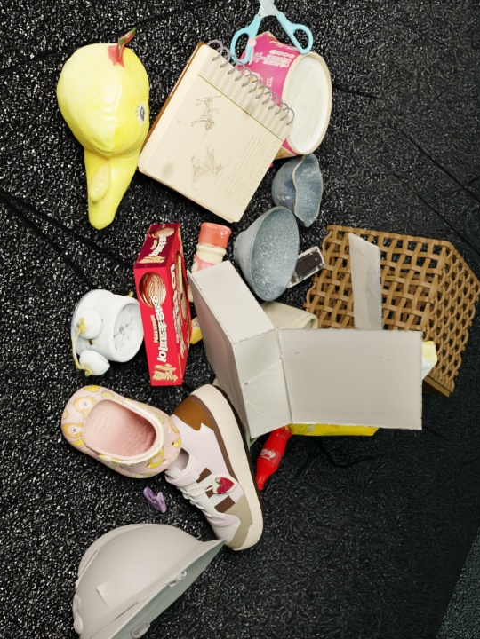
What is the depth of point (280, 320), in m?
1.182
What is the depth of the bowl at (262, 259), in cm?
118.3
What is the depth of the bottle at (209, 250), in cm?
109.3
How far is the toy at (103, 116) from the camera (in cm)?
85.0
